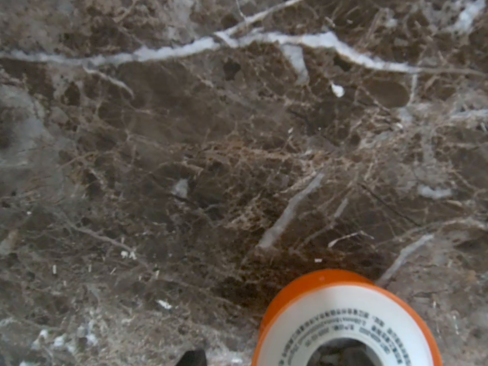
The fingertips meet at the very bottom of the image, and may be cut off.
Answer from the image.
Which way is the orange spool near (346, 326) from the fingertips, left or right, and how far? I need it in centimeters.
2.7 right

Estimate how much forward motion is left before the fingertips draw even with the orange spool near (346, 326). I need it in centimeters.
1.3

